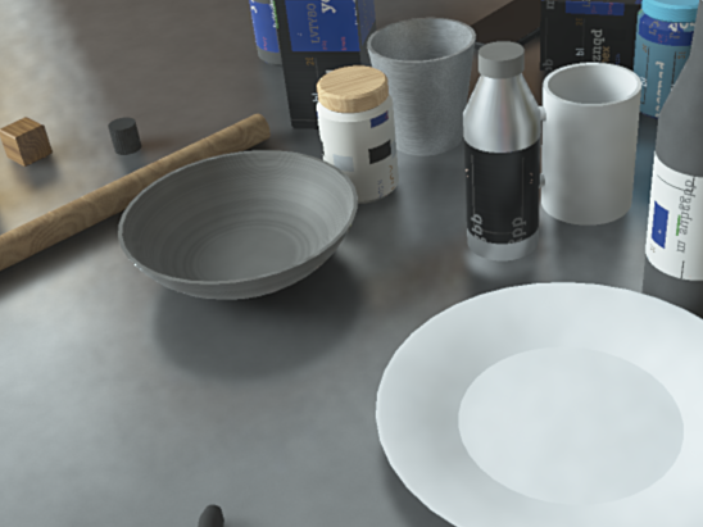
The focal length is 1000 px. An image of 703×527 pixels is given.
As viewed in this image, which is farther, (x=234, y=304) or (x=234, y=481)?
(x=234, y=304)

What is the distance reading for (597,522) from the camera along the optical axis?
1.713 ft

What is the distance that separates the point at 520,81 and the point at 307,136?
0.956ft

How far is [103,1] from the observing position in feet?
4.111

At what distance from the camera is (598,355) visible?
24.98 inches

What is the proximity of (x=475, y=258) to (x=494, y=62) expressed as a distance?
153 mm

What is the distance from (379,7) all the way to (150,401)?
0.653 metres

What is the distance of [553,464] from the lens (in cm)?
56.5

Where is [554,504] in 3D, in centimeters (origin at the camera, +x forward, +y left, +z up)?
(54.1, -11.1, -13.1)

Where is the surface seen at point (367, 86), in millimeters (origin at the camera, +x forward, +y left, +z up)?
(766, -12, 135)

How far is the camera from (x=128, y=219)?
2.458 ft

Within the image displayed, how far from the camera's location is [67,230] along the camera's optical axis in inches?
31.58

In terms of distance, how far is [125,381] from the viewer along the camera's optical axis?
0.665 metres

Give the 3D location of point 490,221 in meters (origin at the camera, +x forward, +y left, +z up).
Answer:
(0.715, -0.099, 0.030)

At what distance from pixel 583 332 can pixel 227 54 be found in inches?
23.10

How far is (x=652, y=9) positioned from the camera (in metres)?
0.826

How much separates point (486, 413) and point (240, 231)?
279mm

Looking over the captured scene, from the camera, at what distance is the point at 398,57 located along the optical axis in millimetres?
881

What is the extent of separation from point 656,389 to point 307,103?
1.441 feet
